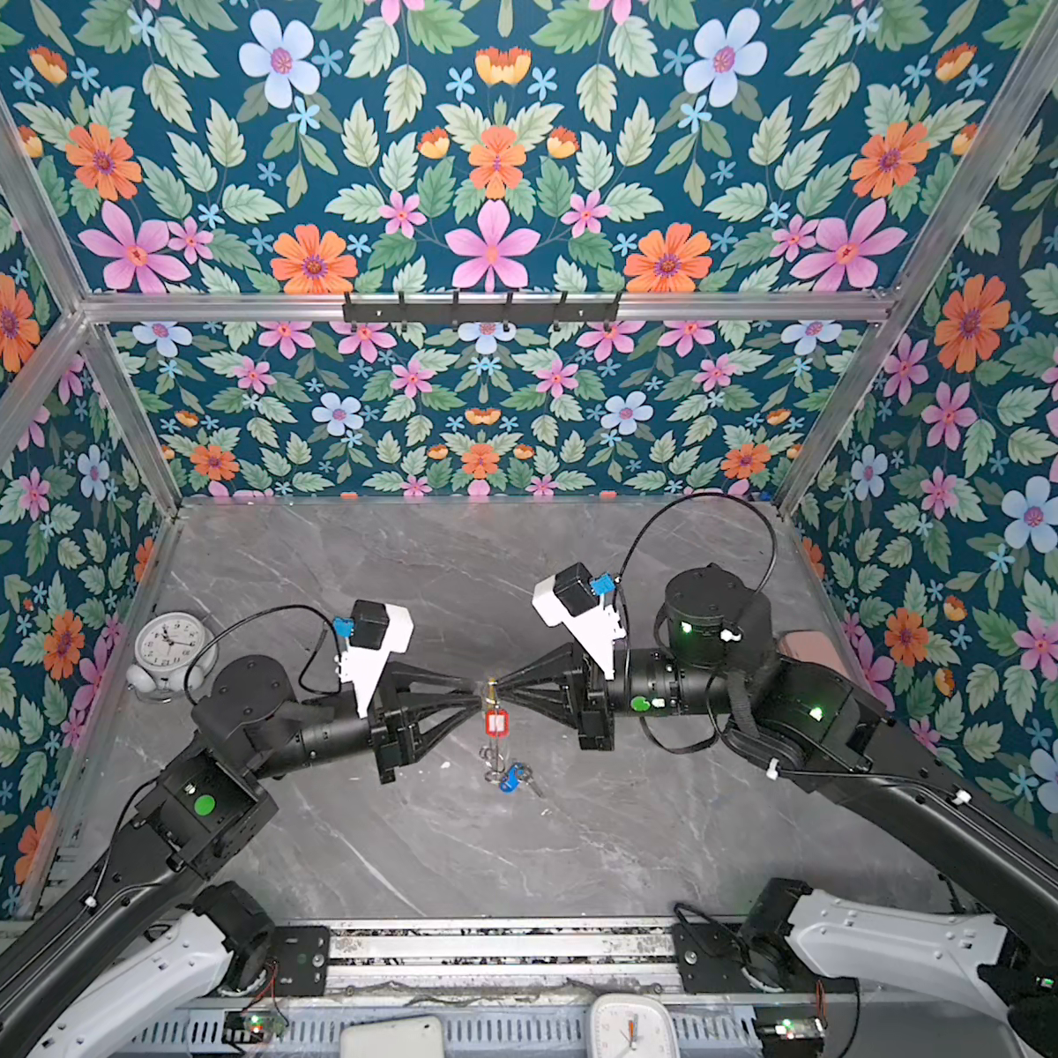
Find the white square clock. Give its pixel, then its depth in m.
(622, 1024), 0.692 m
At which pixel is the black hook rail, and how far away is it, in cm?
(453, 313), 93.3 cm
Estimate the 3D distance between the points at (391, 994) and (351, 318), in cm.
87.4
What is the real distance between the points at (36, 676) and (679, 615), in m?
0.87
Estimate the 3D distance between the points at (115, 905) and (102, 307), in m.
0.83
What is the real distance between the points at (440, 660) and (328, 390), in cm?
48.9
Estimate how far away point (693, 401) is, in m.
1.11
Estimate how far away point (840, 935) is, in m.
0.59
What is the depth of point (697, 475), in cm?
123.2
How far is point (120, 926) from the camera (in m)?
0.46
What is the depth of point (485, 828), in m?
0.85
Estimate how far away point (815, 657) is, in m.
0.98
